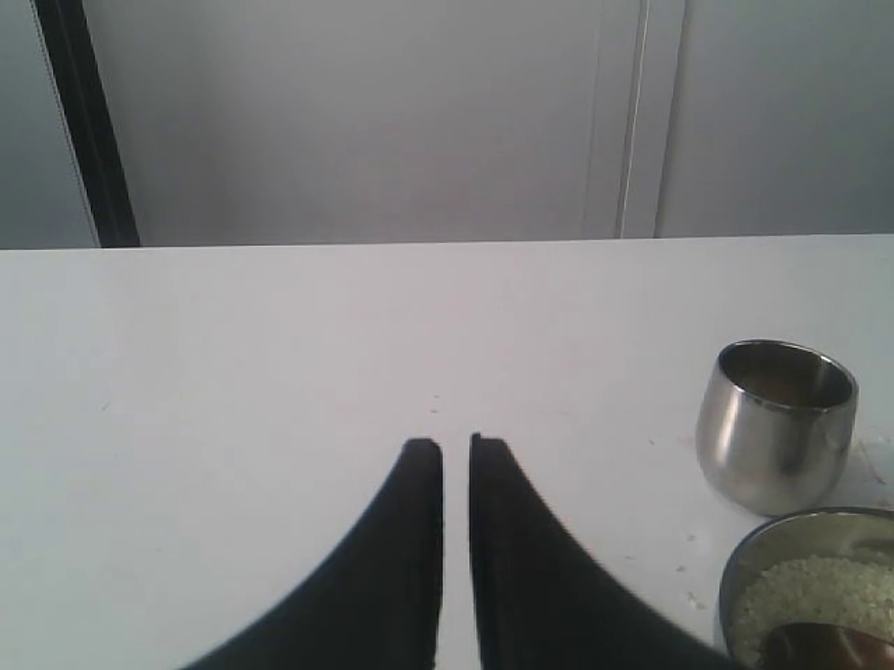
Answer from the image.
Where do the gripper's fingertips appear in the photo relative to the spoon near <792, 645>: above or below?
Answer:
above
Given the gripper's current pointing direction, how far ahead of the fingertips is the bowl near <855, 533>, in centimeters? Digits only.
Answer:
17.3
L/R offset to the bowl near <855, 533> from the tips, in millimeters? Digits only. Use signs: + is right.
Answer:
195
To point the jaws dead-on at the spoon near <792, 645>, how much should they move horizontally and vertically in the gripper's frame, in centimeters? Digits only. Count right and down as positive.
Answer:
(15.3, 17.9)
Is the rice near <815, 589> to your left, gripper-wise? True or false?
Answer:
false
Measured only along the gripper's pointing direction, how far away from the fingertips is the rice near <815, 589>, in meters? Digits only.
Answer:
0.159
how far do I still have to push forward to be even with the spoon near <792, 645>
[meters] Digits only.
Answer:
0.135
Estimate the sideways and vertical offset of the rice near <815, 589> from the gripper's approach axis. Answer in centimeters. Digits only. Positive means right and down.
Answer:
(17.3, 16.9)
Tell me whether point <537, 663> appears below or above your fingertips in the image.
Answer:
below
